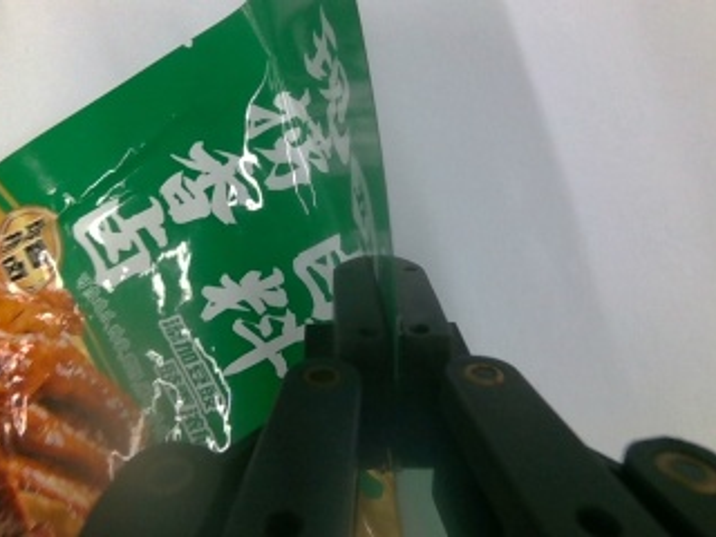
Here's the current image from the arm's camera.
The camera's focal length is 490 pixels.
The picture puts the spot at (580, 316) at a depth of 13.5 cm.
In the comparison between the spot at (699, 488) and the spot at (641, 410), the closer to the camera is the spot at (699, 488).
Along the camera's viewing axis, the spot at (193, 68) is 12.9 cm out.
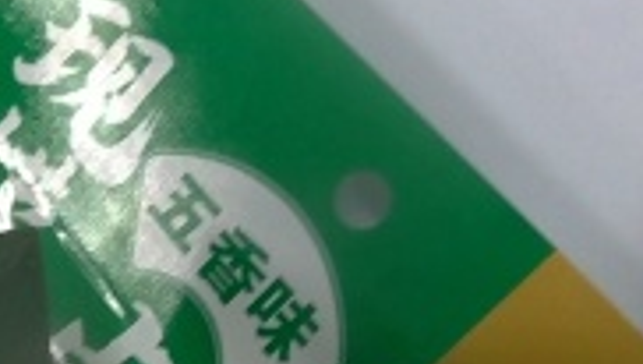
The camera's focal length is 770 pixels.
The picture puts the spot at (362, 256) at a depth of 10.5 cm.
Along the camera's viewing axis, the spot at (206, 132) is 11.3 cm out.
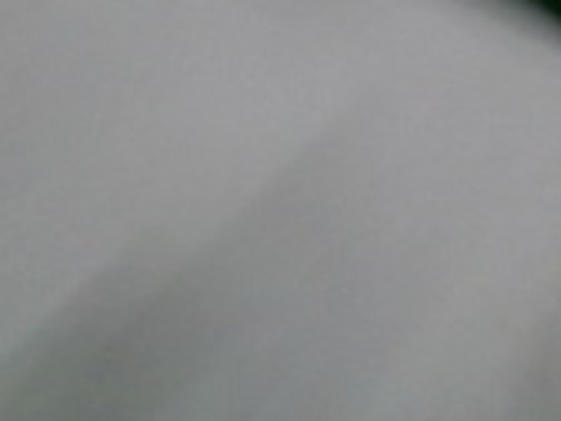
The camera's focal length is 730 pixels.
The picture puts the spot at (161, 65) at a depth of 15.8 cm.
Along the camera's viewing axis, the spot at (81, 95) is 15.1 cm out.
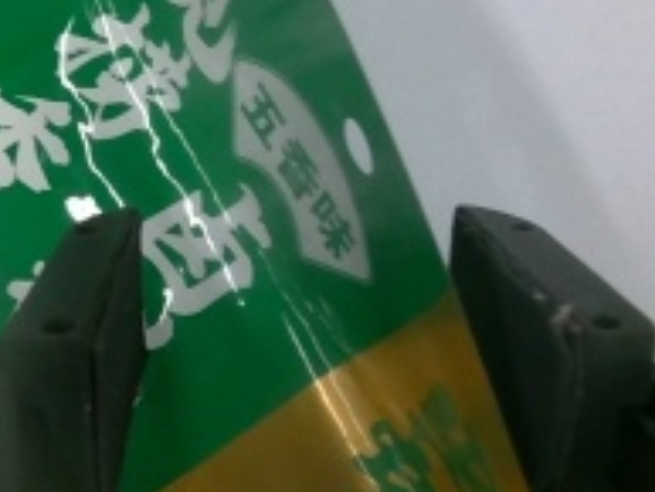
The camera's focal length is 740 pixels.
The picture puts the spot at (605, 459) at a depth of 8.0 cm.
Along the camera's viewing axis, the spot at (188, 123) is 13.1 cm out.
